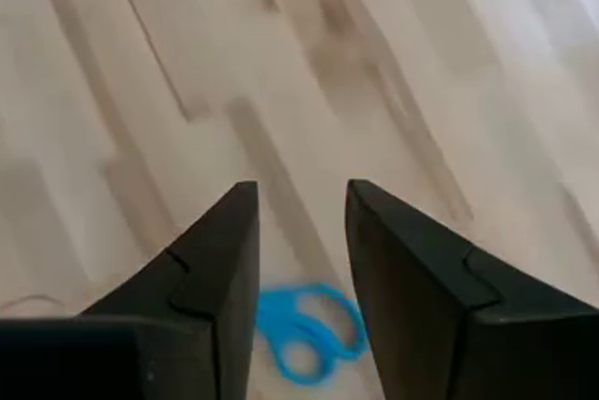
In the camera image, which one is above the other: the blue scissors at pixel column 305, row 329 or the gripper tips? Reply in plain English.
The gripper tips appear above the blue scissors at pixel column 305, row 329 in the camera image.
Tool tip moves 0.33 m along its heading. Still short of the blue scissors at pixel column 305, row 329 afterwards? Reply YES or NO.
NO
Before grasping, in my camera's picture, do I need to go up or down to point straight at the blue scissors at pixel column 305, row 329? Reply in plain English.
The answer is down.
